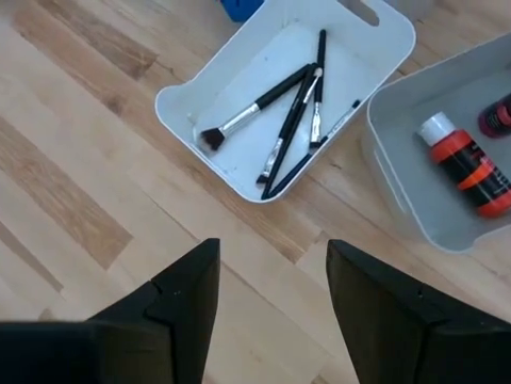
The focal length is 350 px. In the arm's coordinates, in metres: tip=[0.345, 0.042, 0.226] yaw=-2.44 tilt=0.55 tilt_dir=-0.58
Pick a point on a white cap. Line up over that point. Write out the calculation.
White cap: at (439, 127)
Spot straight below the gripper: (293, 253)
Offset right in the picture: about 0.133 m
Offset up in the picture: about 0.112 m
Picture right, in the arm's axes = (cos(yaw), sin(yaw)) = (cos(-2.44), sin(-2.44)) = (-0.764, -0.645)
Picture up, in the arm's axes = (-sin(yaw), cos(yaw)) = (0.645, -0.764)
Move = offset right * picture right + offset up * picture up = 0.133 * (-0.764, -0.645) + 0.112 * (0.645, -0.764) = (-0.029, -0.171) m
New position = tip + move = (0.345, 0.042) + (-0.029, -0.171) = (0.316, -0.129) m
Distance to move = sqrt((-0.029)^2 + (-0.171)^2) = 0.173 m
Lined up before the move (within 0.02 m)? 0.173 >= 0.02, so no
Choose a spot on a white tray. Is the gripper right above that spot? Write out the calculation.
White tray: at (270, 47)
Spot straight below the gripper: (293, 253)
Offset right in the picture: about -0.020 m
Offset up in the picture: about 0.217 m
Picture right, in the arm's axes = (cos(yaw), sin(yaw)) = (cos(-2.44), sin(-2.44)) = (-0.764, -0.645)
Picture up, in the arm's axes = (-sin(yaw), cos(yaw)) = (0.645, -0.764)
Move = offset right * picture right + offset up * picture up = -0.020 * (-0.764, -0.645) + 0.217 * (0.645, -0.764) = (0.155, -0.153) m
New position = tip + move = (0.345, 0.042) + (0.155, -0.153) = (0.500, -0.111) m
Distance to move = sqrt(0.155^2 + (-0.153)^2) = 0.218 m
Lined up (within 0.02 m)? 0.218 >= 0.02, so no
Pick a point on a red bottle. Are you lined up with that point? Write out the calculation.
Red bottle: at (481, 181)
Spot straight below the gripper: (293, 253)
Offset right in the picture: about 0.162 m
Offset up in the picture: about 0.061 m
Picture right, in the arm's axes = (cos(yaw), sin(yaw)) = (cos(-2.44), sin(-2.44)) = (-0.764, -0.645)
Picture up, in the arm's axes = (-sin(yaw), cos(yaw)) = (0.645, -0.764)
Move = offset right * picture right + offset up * picture up = 0.162 * (-0.764, -0.645) + 0.061 * (0.645, -0.764) = (-0.084, -0.151) m
New position = tip + move = (0.345, 0.042) + (-0.084, -0.151) = (0.261, -0.109) m
Distance to move = sqrt((-0.084)^2 + (-0.151)^2) = 0.173 m
Lined up (within 0.02 m)? 0.173 >= 0.02, so no
